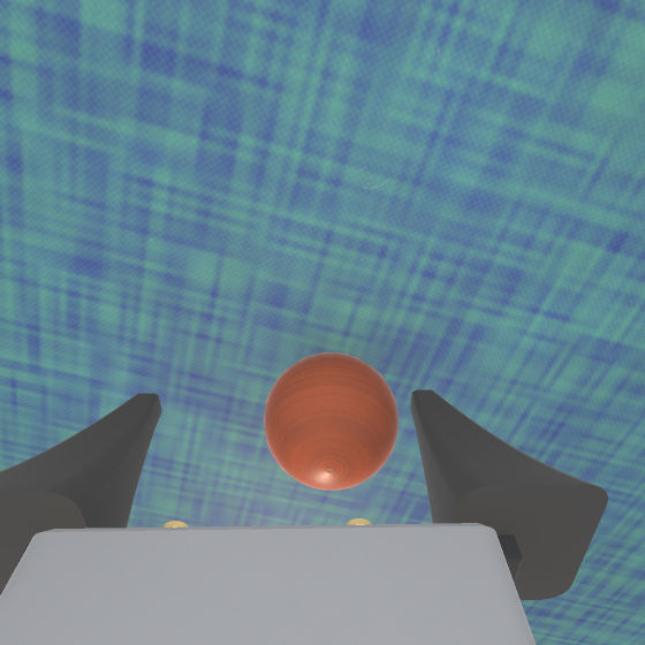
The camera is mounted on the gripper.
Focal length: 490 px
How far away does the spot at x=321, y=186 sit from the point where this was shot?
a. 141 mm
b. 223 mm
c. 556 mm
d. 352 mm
a. 141 mm
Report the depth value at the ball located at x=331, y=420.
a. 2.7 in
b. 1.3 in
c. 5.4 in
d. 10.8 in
c. 5.4 in
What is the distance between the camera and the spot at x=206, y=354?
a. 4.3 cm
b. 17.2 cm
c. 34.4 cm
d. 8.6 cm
b. 17.2 cm
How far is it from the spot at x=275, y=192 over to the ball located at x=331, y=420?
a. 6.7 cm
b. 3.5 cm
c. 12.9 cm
a. 6.7 cm
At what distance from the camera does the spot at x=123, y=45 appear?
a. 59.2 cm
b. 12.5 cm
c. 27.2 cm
b. 12.5 cm
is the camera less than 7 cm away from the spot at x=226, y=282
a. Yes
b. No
b. No
